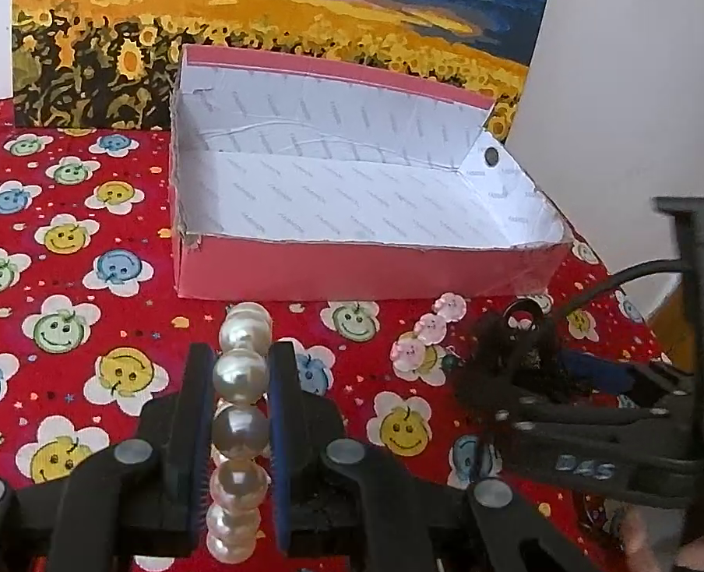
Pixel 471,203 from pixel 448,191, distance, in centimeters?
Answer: 2.3cm
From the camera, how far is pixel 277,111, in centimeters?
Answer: 35.4cm
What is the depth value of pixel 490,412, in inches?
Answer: 8.0in
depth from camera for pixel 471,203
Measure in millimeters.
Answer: 421mm
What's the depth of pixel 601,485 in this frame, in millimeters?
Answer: 148mm
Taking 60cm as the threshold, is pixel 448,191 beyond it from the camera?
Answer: No
